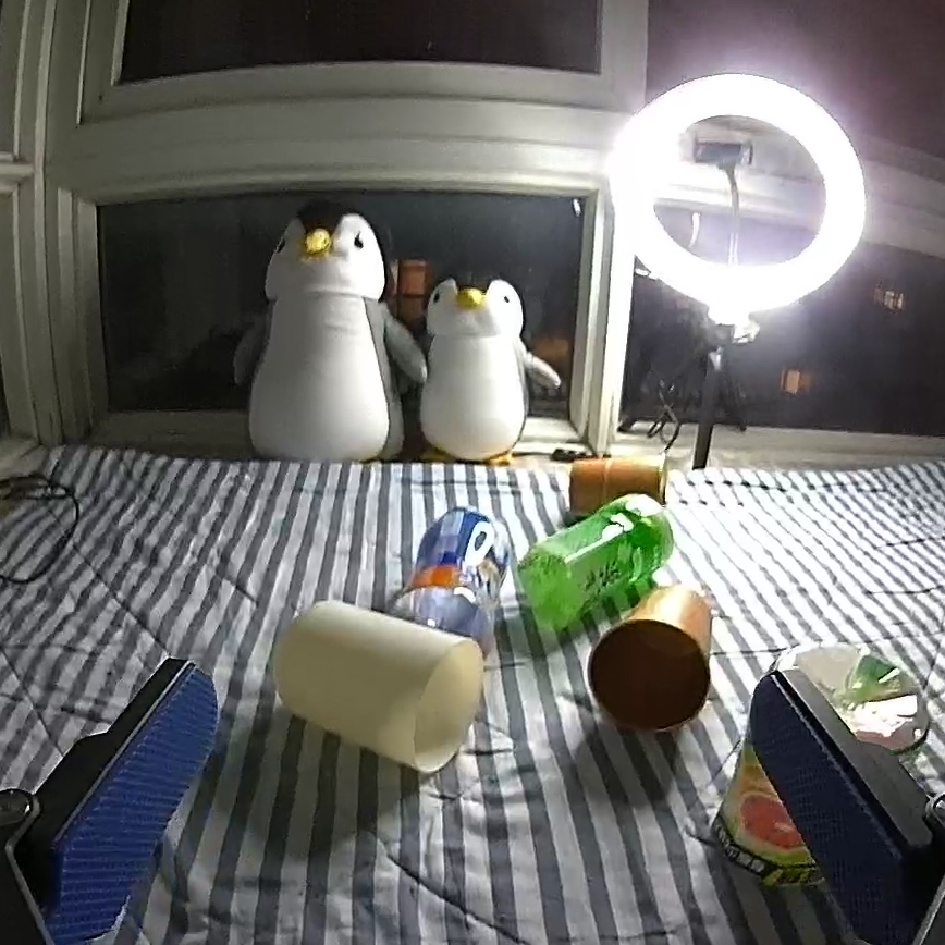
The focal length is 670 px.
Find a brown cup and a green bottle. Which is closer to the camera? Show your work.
Brown cup: pixel (653, 663), depth ≈ 38.3 cm
Green bottle: pixel (611, 551), depth ≈ 47.8 cm
Comparison: 38.3 < 47.8
Closer: brown cup
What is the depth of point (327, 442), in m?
0.717
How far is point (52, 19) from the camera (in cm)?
57.9
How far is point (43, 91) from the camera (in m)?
0.612
